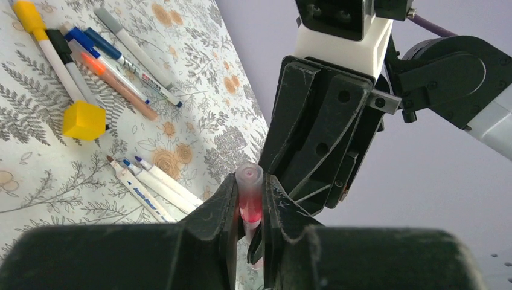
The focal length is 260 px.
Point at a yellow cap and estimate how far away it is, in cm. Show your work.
Location: (84, 122)
Opposite edges: (80, 139), (88, 104)
Size in the image = sqrt((88 - 80)^2 + (139 - 104)^2) = 36 px
Physical size: about 3.4 cm
Depth = focal length * physical size / size in the image = 260 * 3.4 / 36 = 24.6 cm
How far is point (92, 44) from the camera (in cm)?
27.5
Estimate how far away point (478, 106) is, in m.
0.202
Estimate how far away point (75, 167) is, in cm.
23.1
